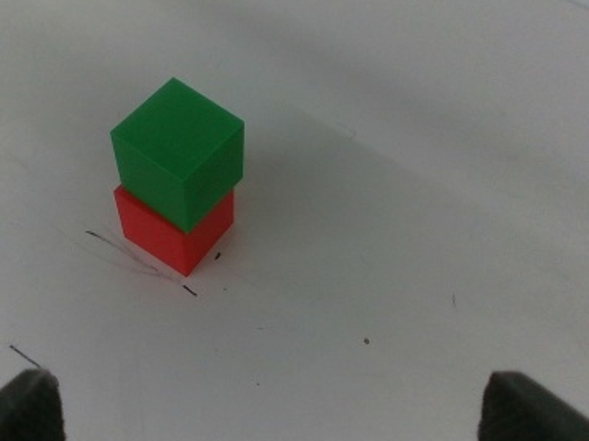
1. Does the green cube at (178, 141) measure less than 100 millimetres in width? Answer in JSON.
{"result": true}
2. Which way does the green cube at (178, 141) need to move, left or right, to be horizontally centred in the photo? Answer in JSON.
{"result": "right"}
